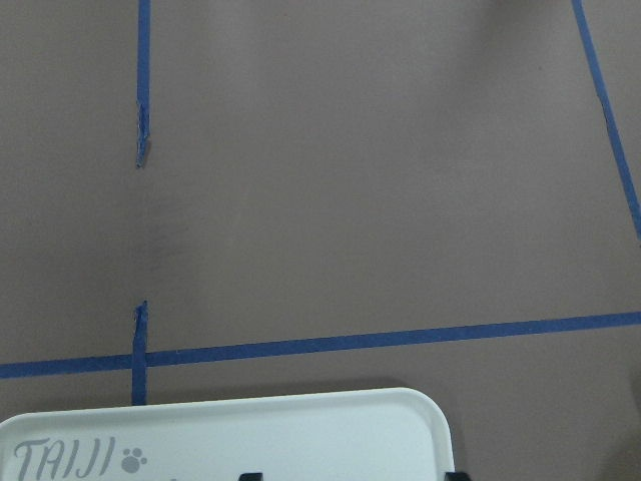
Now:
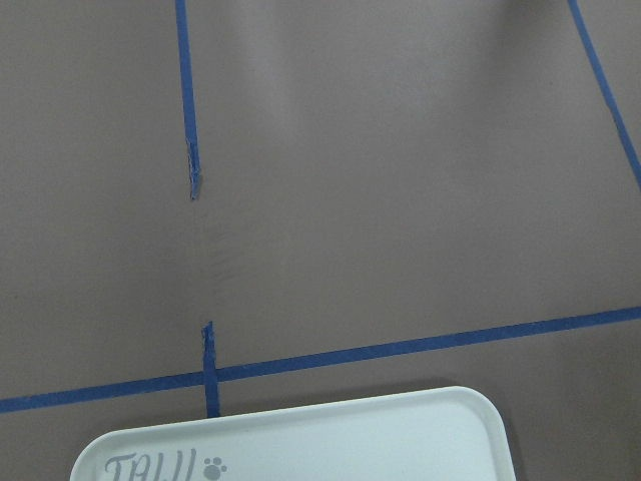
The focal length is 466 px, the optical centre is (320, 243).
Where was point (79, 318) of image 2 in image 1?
[1, 287]
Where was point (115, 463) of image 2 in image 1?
[26, 448]
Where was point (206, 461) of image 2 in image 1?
[126, 451]
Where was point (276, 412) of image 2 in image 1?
[206, 403]
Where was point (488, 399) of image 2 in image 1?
[436, 403]
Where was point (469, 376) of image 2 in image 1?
[419, 377]
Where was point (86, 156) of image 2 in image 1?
[24, 112]
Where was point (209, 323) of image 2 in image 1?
[144, 302]
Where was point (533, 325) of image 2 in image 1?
[494, 327]
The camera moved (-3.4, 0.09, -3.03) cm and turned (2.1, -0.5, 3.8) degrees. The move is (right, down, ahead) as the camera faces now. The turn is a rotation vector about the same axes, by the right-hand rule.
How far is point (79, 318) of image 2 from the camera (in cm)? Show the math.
Match in image 1: (1, 287)
Lens distortion: small
Without the rotation = (1, 287) rotated by (-2.1, 0.5, -3.8) degrees = (10, 325)
Shift in x = 10 - 79 = -69 px
Pixels from centre = 10 - 320 = -310 px
Depth = (focal length * move right - pixels from centre * move ahead) / shift = (466 * (-3.4) - (-310) * (-3.03)) / (-69) = (-1584.4 - 939.3) / (-69) = -2523.7 / (-69) = 36.6 cm
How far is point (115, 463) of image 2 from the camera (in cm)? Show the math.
Match in image 1: (26, 448)
Lens distortion: small
Without the rotation = (26, 448) rotated by (-2.1, 0.5, -3.8) degrees = (41, 487)
Shift in x = 41 - 115 = -74 px
Pixels from centre = 41 - 320 = -279 px
Depth = (focal length * move right - pixels from centre * move ahead) / shift = (466 * (-3.4) - (-279) * (-3.03)) / (-74) = (-1584.4 - 845.37) / (-74) = -2429.77 / (-74) = 32.8 cm
